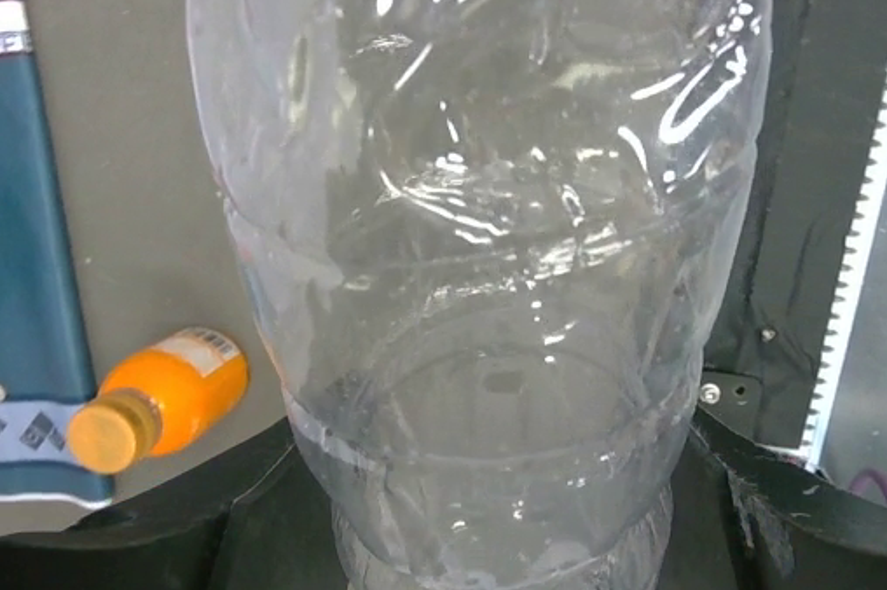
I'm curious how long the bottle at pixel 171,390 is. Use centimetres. ~12 centimetres
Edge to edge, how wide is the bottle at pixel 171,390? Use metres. ~0.06 metres
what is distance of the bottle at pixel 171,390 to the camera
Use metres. ~0.39 metres
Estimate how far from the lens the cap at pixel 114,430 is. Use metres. ~0.36 metres
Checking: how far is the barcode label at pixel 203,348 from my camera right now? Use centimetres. ~43 centimetres
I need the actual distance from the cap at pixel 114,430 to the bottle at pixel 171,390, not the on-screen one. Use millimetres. ~41 millimetres
